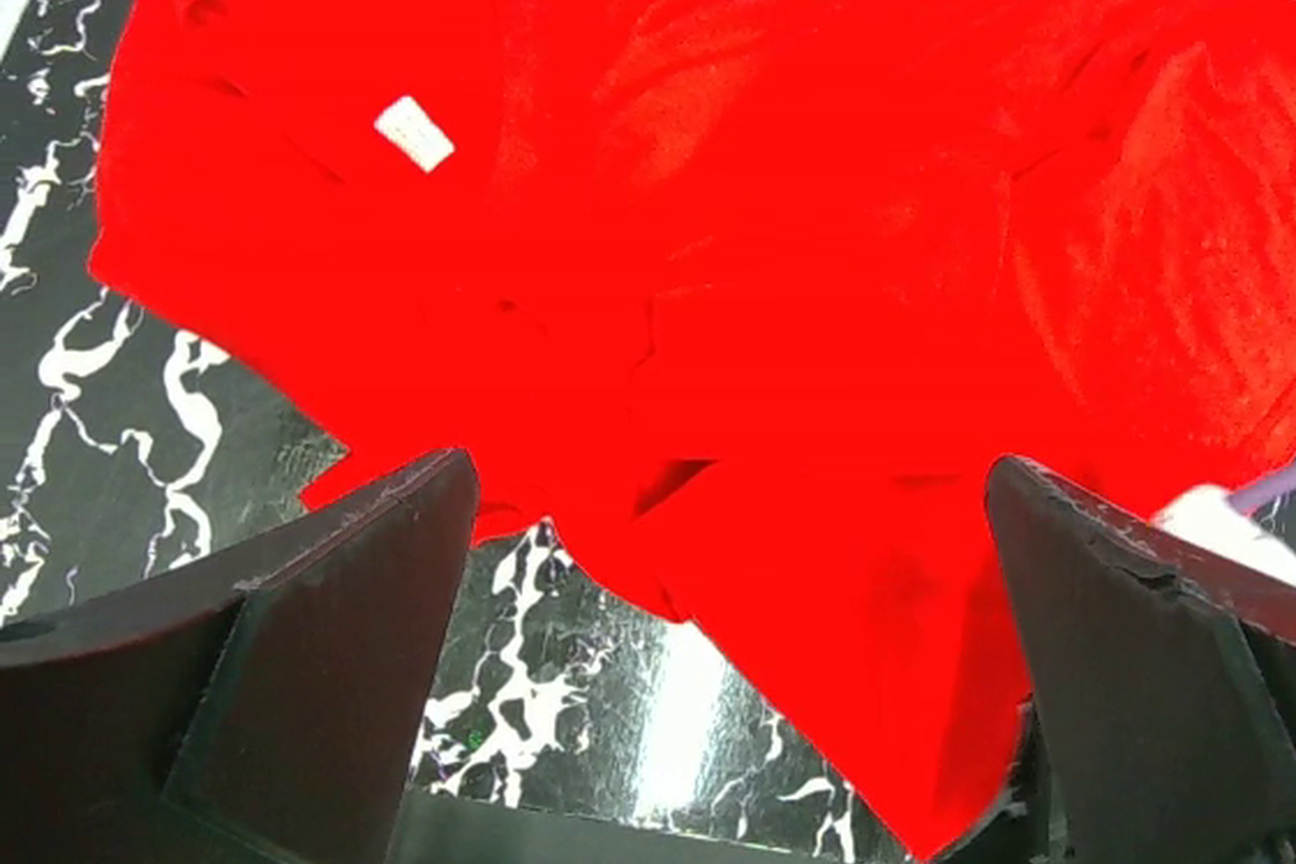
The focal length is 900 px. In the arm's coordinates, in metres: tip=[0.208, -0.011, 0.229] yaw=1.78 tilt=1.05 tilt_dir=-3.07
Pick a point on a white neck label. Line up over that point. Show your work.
White neck label: at (403, 123)
Going straight down, the gripper lands at: (607, 502)
Offset right in the image ≈ -0.085 m
Offset up in the image ≈ 0.141 m
Image right, in the arm's axes = (cos(yaw), sin(yaw)) = (cos(1.78), sin(1.78)) = (-0.208, 0.978)
Image up, in the arm's axes = (-sin(yaw), cos(yaw)) = (-0.978, -0.208)
Move = offset right · image right + offset up · image up = -0.085 · (-0.208, 0.978) + 0.141 · (-0.978, -0.208) = (-0.120, -0.112) m
Goal = tip + move = (0.208, -0.011) + (-0.120, -0.112) = (0.088, -0.123) m
Length of the move = √((-0.120)² + (-0.112)²) = 0.164 m
Already lined up (within 0.02 m)? 0.164 ≥ 0.02, so no
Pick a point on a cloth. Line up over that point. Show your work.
Cloth: at (756, 257)
Going straight down, the gripper lands at: (607, 502)
Offset right in the image ≈ 0.058 m
Offset up in the image ≈ 0.102 m
Image right, in the arm's axes = (cos(yaw), sin(yaw)) = (cos(1.78), sin(1.78)) = (-0.208, 0.978)
Image up, in the arm's axes = (-sin(yaw), cos(yaw)) = (-0.978, -0.208)
Move = offset right · image right + offset up · image up = 0.058 · (-0.208, 0.978) + 0.102 · (-0.978, -0.208) = (-0.112, 0.036) m
Goal = tip + move = (0.208, -0.011) + (-0.112, 0.036) = (0.096, 0.025) m
Length of the move = √((-0.112)² + 0.036²) = 0.118 m
Already lined up (within 0.02 m)? 0.118 ≥ 0.02, so no
